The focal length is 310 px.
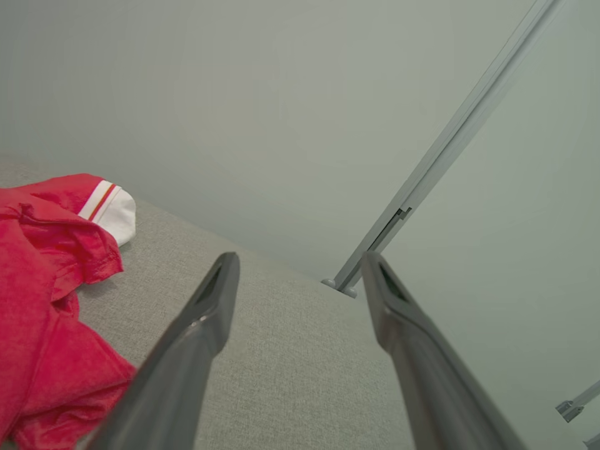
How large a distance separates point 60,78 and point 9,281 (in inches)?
22.99

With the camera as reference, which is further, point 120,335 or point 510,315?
point 510,315

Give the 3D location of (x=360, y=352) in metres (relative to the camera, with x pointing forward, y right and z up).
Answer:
(0.371, 0.073, -0.153)

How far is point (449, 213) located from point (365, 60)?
40.4 cm

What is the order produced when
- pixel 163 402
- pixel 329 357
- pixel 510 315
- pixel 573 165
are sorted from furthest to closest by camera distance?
pixel 510 315 → pixel 573 165 → pixel 329 357 → pixel 163 402

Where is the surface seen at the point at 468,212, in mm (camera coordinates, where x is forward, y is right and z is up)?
(734, 408, 29)

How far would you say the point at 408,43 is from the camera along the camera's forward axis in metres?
0.57

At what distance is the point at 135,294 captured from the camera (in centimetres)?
27.4

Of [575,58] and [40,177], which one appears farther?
[575,58]

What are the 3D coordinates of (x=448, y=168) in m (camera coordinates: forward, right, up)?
(0.682, 0.335, 0.127)

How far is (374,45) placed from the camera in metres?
0.57

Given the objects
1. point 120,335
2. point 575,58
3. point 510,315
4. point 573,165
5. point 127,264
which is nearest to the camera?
point 120,335

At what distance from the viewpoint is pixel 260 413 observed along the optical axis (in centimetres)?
23.9

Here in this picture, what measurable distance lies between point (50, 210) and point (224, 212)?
481 millimetres

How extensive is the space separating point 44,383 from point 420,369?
0.18 meters

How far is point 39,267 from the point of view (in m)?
0.18

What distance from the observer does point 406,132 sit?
2.105 feet

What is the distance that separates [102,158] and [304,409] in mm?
629

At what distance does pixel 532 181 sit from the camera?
27.67 inches

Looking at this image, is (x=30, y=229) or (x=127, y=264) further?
(x=127, y=264)

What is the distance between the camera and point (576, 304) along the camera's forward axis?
2.878ft

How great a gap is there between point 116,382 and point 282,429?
0.430 feet

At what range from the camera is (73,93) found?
1.893ft
